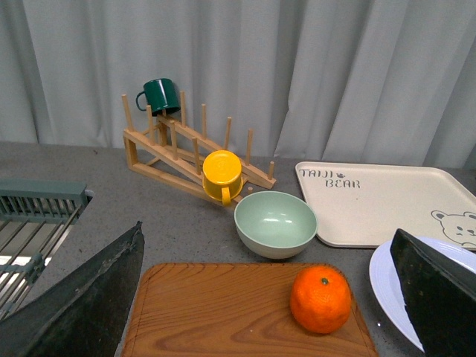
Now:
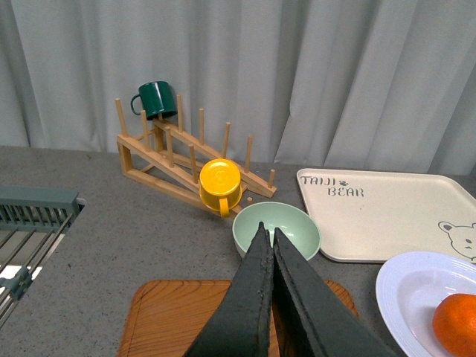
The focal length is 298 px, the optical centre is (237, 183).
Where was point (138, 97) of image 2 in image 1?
[143, 94]
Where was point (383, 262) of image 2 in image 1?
[376, 247]
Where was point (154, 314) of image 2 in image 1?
[161, 293]
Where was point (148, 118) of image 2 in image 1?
[153, 114]
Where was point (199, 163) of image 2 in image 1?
[202, 157]
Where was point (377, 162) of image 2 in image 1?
[373, 156]
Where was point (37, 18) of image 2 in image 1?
[47, 19]
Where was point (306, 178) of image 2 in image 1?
[304, 170]
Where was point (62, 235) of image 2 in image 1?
[71, 225]
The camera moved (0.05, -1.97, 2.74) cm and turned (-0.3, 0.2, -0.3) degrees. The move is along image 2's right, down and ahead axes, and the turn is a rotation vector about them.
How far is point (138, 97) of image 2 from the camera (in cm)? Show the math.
Match in image 1: (143, 94)
Lens distortion: small
Corrected for the turn = (143, 94) rotated by (0.3, -0.2, 0.3) degrees = (142, 92)
Disparity in y = 92 - 97 = -5 px, too small to triangulate
Depth ≈ 66.8 cm
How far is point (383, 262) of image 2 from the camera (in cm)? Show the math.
Match in image 1: (376, 247)
Lens distortion: small
Corrected for the turn = (376, 247) rotated by (0.3, -0.2, 0.3) degrees = (374, 246)
Disparity in y = 246 - 262 = -16 px
Pixels from centre = 246 - 183 = 63 px
Depth = (focal length * move down - pixels from centre * move ahead) / disparity = (298 * (-1.97) - 63 * 2.74) / (-16) = (-587.06 - 172.62) / (-16) = -759.68 / (-16) = 47.5 cm
